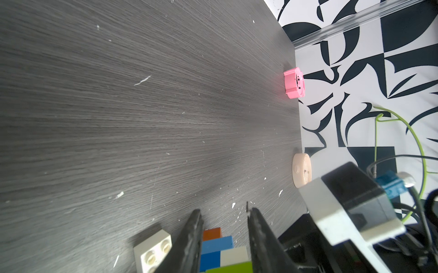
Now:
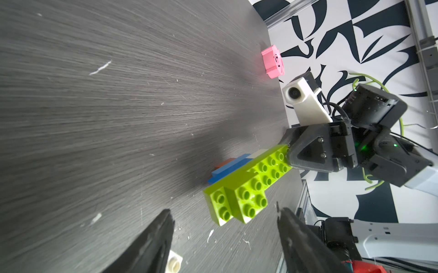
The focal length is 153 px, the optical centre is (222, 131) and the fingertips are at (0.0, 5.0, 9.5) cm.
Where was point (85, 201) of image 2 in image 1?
[114, 180]
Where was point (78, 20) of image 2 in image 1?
[133, 44]
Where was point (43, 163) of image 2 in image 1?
[94, 147]
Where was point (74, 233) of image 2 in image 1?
[104, 202]
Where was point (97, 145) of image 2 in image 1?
[130, 139]
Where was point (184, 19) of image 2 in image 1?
[214, 41]
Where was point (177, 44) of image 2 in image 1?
[204, 63]
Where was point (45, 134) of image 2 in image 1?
[98, 126]
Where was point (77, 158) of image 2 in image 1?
[115, 147]
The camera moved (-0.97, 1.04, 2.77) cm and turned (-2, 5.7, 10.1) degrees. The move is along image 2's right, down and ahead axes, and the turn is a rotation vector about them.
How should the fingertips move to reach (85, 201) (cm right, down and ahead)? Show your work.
Match in image 1: (114, 180)
Lens distortion: small
Corrected for the turn = (114, 180) rotated by (2, -5.7, -10.1) degrees = (102, 198)
Shift in x = 102 - 85 = 17 px
Pixels from centre = 102 - 222 = -120 px
Depth = (focal length * move right - pixels from centre * move ahead) / shift = (153 * (-0.97) - (-120) * 2.77) / 17 = (-148.41 - (-332.4)) / 17 = 183.99 / 17 = 10.8 cm
Right of the camera: about -9.8 cm
Down from the camera: about 4.6 cm
Offset = (right, down, depth) - fingertips = (-9.8, 4.6, 10.8) - (0.0, 5.0, 9.5) = (-9.8, -0.4, 1.3) cm
Between the fingers? no
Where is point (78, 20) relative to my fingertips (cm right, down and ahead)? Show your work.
Match in image 1: (133, 44)
Lens distortion: small
Corrected for the turn = (133, 44) rotated by (2, -5.7, -10.1) degrees = (93, 50)
Shift in y = 50 - 20 = 30 px
Pixels from centre = 50 - 131 = -81 px
Depth = (focal length * move down - pixels from centre * move ahead) / shift = (153 * 1.04 - (-81) * 2.77) / 30 = (159.12 - (-224.37)) / 30 = 383.49 / 30 = 12.8 cm
Right of the camera: about -12.1 cm
Down from the camera: about -8.7 cm
Offset = (right, down, depth) - fingertips = (-12.1, -8.7, 12.8) - (0.0, 5.0, 9.5) = (-12.1, -13.7, 3.3) cm
Between the fingers? no
